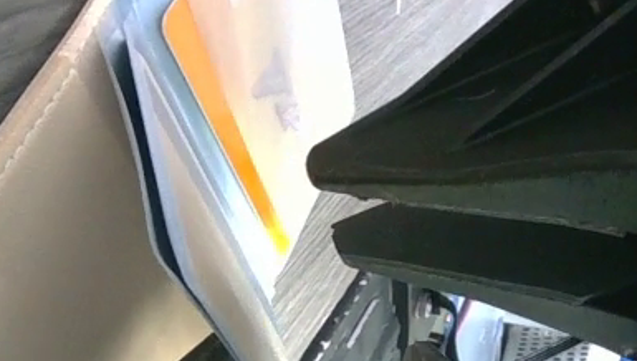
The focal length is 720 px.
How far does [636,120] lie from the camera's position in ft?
0.447

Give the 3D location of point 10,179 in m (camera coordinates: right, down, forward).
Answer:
(-0.048, 0.000, 0.113)

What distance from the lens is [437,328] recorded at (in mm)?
396

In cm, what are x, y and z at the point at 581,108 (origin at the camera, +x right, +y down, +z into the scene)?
(5.3, -1.4, 14.5)

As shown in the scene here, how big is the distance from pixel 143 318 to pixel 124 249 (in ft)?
0.062

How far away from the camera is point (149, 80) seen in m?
0.141

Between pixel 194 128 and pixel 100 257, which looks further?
pixel 194 128

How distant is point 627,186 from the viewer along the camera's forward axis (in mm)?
121

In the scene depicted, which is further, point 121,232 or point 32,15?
point 121,232

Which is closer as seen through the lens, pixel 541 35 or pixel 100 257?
pixel 100 257

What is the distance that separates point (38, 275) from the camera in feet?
0.403

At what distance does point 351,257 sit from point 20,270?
86 millimetres

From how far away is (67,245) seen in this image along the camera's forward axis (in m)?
0.128

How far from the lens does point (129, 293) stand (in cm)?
14.8

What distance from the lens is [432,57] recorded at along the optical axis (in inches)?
14.70

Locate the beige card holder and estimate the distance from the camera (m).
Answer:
(25, 295), 0.121 m

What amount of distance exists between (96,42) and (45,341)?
5.4cm
